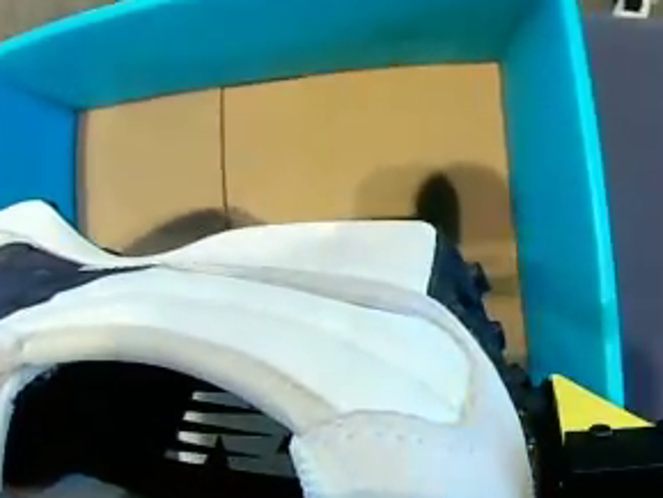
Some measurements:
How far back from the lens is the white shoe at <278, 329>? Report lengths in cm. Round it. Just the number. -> 8
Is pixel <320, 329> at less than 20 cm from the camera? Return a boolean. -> True
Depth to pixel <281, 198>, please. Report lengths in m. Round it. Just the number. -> 0.35
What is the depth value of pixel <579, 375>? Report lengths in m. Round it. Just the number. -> 0.23
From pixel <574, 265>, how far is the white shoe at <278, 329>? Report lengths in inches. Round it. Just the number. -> 8
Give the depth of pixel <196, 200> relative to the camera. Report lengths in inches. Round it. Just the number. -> 14
